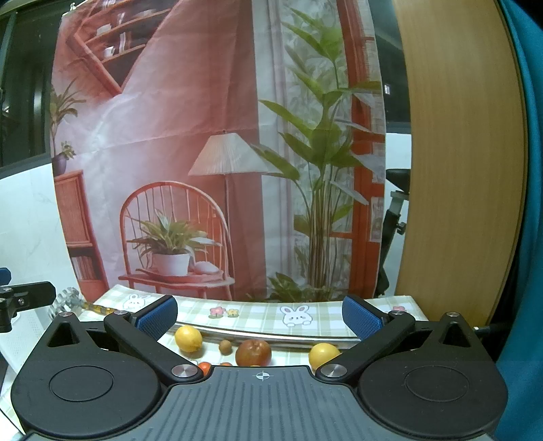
What's the z-distance of pixel (173,195) from the camera? Give it in centimeters. Round it. Answer in a sentence.

Pixel (173,195) sits about 77 cm away.

I'm wondering how far pixel (103,282) is from pixel (151,82). Give it in centimeters. Round it. Answer in a sentence.

They're about 79 cm apart.

What's the camera's distance to pixel (151,82)? Give it in centimeters. Round it. Tell me briefly.

64 cm from the camera.

Depth estimate for pixel (103,282), please. Give it in centimeters. Round it. Tell me briefly.

Around 90 cm.

Quick one: pixel (298,328) or pixel (241,156), which is farther out from the camera? Tell me briefly.

Pixel (241,156).

Camera-to-pixel (239,168) range? Give it in centimeters. Round it. Tell me briefly.

Looks like 73 cm.

